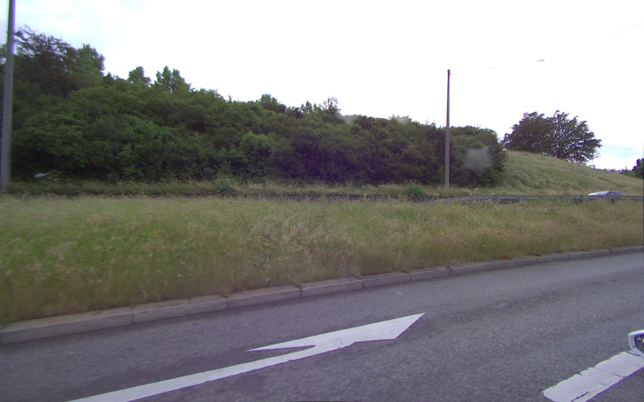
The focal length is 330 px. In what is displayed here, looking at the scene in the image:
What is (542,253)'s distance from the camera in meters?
8.57

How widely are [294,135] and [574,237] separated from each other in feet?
65.6

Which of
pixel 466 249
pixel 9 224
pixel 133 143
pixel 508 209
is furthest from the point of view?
pixel 133 143

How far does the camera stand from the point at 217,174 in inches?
865

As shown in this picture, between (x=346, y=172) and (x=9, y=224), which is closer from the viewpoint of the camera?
(x=9, y=224)

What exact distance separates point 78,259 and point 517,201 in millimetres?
15130

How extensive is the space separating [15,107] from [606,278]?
89.4 feet

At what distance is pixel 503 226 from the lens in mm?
8674

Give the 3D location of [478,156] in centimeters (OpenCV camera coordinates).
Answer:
(1514, -439, 3239)

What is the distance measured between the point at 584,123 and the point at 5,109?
73.7 meters

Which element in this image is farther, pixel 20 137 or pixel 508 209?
pixel 20 137

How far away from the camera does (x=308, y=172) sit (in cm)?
2683

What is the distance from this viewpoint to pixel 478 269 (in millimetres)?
7123

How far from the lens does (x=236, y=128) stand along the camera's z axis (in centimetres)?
2606

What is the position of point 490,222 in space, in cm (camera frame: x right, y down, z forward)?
(475, 53, 944)

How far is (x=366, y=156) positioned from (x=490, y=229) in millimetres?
20656

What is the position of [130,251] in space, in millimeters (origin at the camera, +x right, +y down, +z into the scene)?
(-2930, 698, 4985)

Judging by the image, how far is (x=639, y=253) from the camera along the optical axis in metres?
9.49

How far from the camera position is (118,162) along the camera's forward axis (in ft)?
62.7

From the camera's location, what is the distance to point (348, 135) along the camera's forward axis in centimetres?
2798

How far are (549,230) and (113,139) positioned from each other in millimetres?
21770

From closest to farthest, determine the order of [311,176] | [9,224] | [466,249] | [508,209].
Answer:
1. [9,224]
2. [466,249]
3. [508,209]
4. [311,176]
